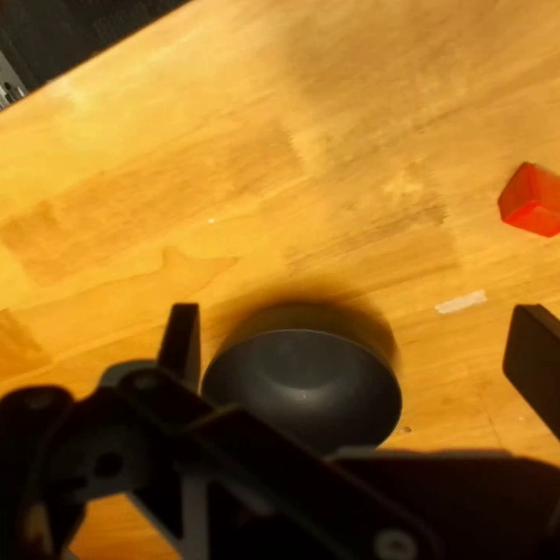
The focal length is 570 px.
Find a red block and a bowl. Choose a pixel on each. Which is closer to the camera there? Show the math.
Red block: at (539, 199), depth: about 38.4 cm
Bowl: at (302, 385), depth: about 55.4 cm
Compare the depths: 38.4 < 55.4
Closer: red block
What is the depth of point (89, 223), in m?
0.479
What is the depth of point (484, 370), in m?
0.530
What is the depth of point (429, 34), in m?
0.366
